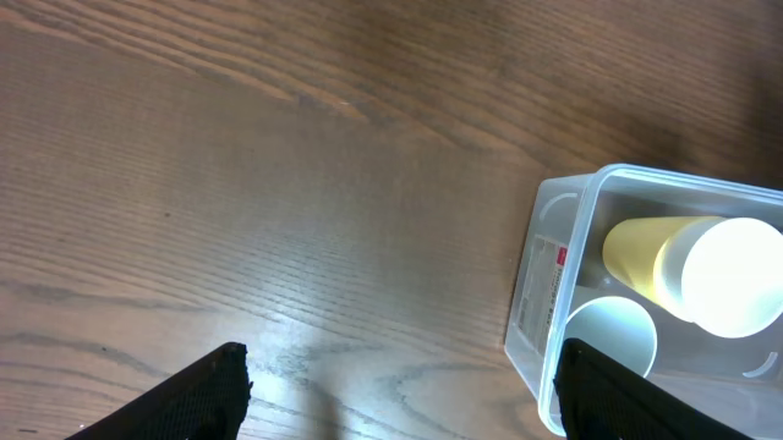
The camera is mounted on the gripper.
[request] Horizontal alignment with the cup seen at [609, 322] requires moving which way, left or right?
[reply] Looks like right.
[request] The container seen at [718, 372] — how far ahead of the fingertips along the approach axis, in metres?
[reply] Still 0.211 metres.
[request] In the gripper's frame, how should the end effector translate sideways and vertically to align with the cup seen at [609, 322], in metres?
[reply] Shift 0.157 metres to the right and 0.120 metres down.
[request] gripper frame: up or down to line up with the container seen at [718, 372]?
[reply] Move down.
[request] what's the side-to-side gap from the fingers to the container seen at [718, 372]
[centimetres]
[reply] 31.9 centimetres to the right or so.
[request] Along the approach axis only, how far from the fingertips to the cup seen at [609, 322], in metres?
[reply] Something like 0.155 metres.
